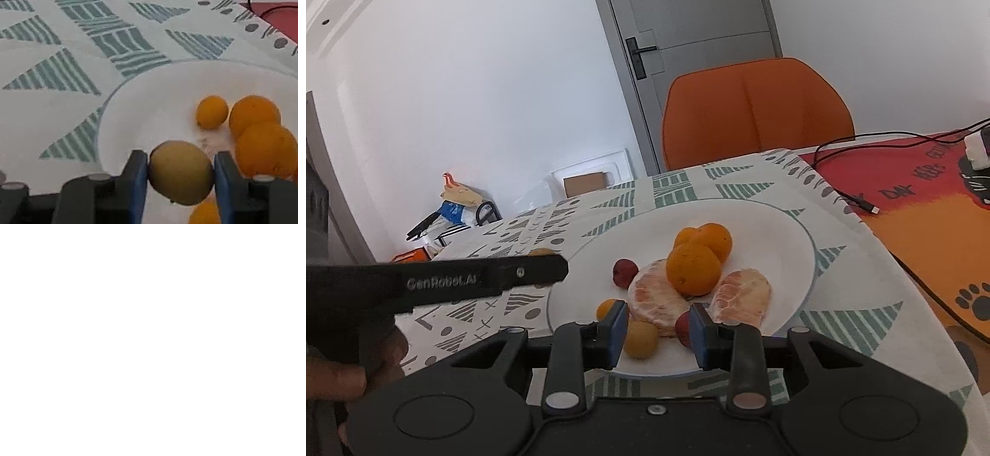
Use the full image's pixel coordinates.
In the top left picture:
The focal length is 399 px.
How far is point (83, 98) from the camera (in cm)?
30.6
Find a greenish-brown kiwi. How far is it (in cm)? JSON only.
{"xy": [180, 171], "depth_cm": 13.2}
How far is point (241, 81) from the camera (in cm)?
31.9
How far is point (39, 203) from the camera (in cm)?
9.3
